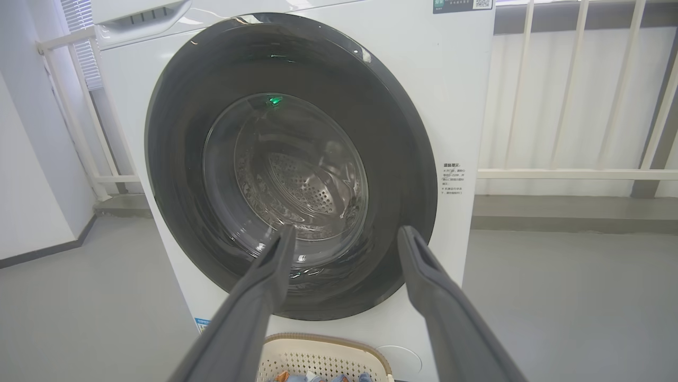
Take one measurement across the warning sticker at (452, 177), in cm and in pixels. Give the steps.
Real span ≈ 4.5 cm
Edges: (451, 195), (453, 163)
Span in pixels = √((453 - 451)² + (195 - 163)²) = 32 px
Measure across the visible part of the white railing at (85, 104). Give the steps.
Real span ≈ 77.9 cm
Edges: (65, 36), (109, 182)
Span in pixels = √((109 - 65)² + (182 - 36)²) = 152 px
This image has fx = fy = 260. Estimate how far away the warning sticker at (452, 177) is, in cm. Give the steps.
Depth = focal length · real span / span in pixels = 260 · 4.5 / 32 = 36.6 cm
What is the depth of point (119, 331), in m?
0.733
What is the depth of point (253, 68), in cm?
33.9
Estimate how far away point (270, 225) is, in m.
0.494
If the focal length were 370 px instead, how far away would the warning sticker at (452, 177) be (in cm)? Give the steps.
Depth = focal length · real span / span in pixels = 370 · 4.5 / 32 = 52.0 cm
